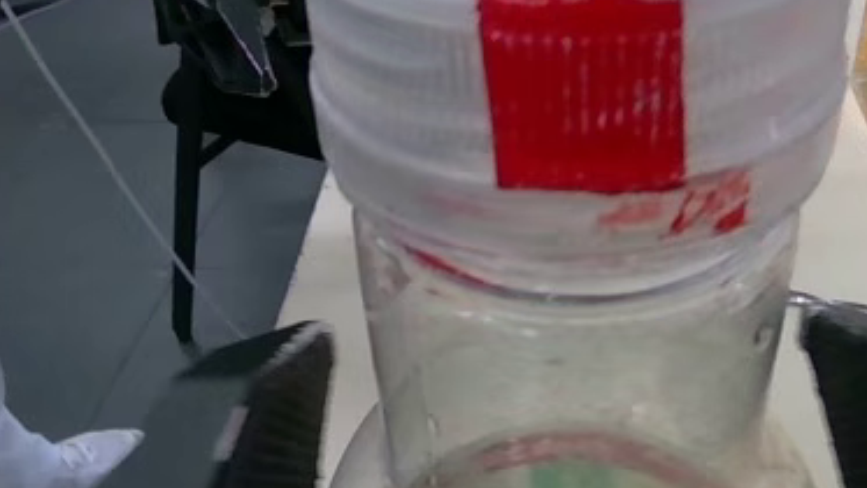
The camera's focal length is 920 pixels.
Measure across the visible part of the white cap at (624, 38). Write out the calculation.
True size: about 3.7 cm
Edge pixels: (314, 38), (842, 38)
Apparent size = 842 - 314 = 528 px
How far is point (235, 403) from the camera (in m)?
0.076
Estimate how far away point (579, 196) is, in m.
0.060
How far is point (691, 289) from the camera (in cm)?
7.0
